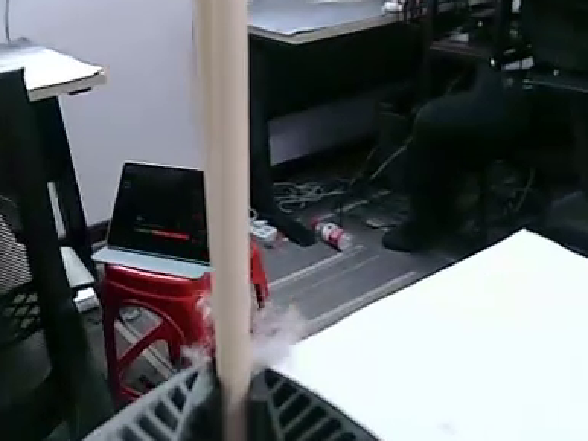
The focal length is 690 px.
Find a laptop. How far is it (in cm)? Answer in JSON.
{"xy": [159, 225], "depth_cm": 138.4}
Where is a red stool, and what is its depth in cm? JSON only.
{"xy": [171, 296], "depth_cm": 133.0}
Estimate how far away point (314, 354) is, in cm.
61.8
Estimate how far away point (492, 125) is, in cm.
182.4
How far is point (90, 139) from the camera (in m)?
2.123
